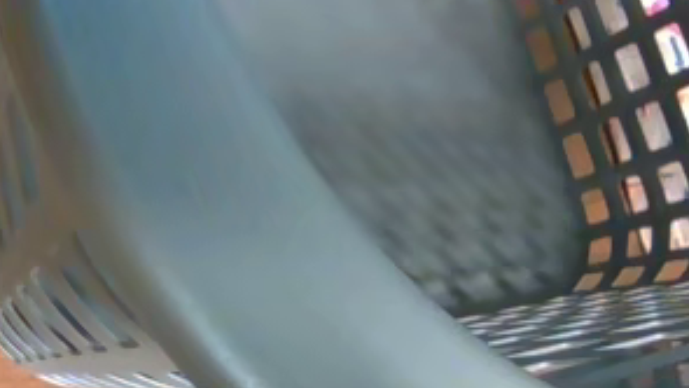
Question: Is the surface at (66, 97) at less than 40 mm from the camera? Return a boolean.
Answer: false

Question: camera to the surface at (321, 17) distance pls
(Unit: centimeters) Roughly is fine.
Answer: 44 cm

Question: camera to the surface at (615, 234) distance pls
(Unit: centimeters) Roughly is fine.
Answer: 46 cm

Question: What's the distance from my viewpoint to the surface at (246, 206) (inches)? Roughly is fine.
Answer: 3 in

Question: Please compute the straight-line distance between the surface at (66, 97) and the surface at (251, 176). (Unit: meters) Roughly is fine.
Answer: 0.02 m

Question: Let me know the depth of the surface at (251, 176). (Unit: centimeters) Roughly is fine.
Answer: 7 cm

